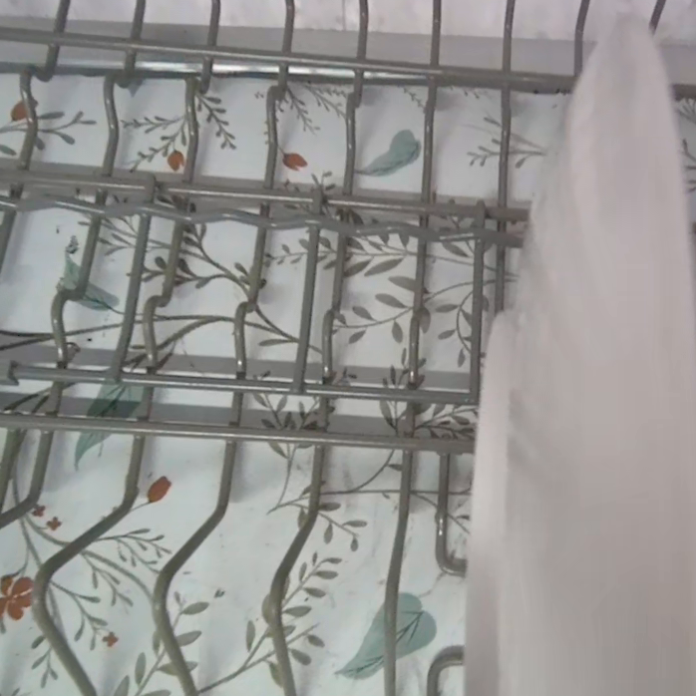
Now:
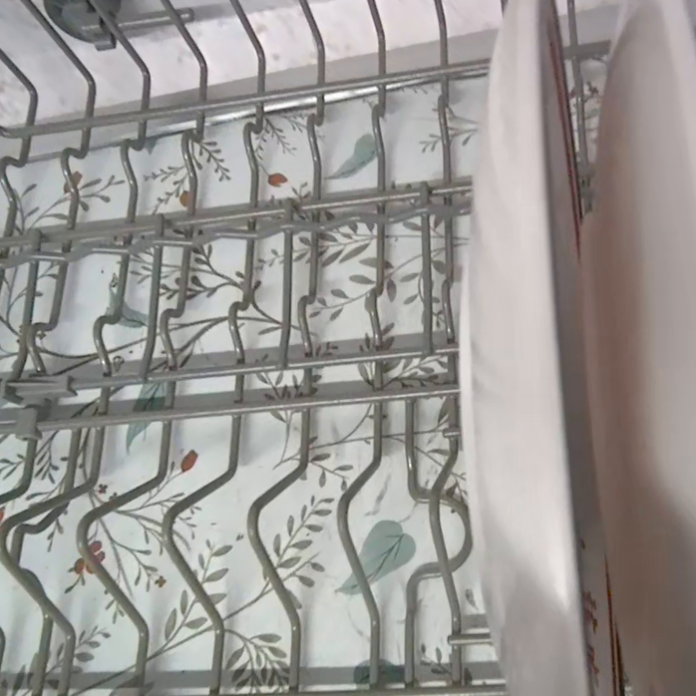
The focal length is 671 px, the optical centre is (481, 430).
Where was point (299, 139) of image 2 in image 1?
[326, 118]
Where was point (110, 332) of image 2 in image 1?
[71, 311]
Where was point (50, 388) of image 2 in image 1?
out of view
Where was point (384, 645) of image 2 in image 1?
out of view
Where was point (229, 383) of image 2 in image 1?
[223, 399]
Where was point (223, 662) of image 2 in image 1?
out of view
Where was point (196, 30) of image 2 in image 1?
out of view
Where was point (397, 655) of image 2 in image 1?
out of view
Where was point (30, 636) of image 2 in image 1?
out of view
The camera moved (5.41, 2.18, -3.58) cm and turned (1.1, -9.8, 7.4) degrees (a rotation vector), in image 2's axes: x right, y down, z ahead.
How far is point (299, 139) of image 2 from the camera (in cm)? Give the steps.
Match in image 1: (326, 118)
Lens distortion: small, but non-square pixels can throw off triangulation
Estimated depth ≈ 30.4 cm
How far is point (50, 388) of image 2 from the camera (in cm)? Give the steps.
Match in image 1: out of view, so can't triangulate
Estimated depth ≈ 27.1 cm
